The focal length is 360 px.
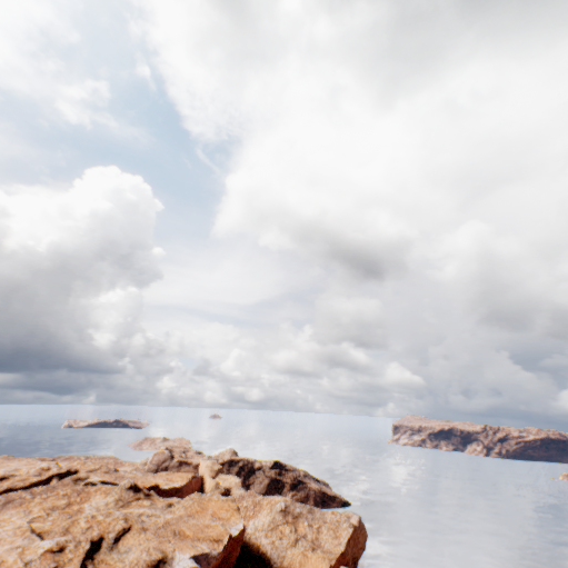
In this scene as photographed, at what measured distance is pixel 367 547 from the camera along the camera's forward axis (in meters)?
71.2

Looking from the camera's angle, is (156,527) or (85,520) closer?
(85,520)

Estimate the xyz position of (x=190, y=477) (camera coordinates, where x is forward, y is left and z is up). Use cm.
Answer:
(7894, 2072, -4255)

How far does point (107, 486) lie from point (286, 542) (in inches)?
1236

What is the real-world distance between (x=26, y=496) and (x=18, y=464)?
30.6 metres

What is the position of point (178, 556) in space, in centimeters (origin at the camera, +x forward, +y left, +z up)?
(3638, 1071, -2735)

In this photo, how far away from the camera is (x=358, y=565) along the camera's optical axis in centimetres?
6366

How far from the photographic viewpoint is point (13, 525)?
136 ft

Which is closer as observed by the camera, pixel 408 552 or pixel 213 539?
pixel 213 539

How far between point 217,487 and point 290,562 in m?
30.8

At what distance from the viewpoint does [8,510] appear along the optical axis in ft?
158

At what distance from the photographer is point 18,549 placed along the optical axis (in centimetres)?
3663

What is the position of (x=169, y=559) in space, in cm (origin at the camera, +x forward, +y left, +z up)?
(3576, 1140, -2723)

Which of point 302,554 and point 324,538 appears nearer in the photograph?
point 302,554

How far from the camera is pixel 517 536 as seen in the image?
270 feet

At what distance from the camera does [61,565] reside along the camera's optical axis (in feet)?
114

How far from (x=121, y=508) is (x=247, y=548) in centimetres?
2062

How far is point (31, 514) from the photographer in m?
48.3

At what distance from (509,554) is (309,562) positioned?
4674cm

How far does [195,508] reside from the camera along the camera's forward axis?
167 ft

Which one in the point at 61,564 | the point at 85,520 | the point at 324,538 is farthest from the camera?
the point at 324,538

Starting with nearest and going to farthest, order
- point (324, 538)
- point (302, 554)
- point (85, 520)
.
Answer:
point (85, 520)
point (302, 554)
point (324, 538)

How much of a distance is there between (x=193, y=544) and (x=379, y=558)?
143 feet
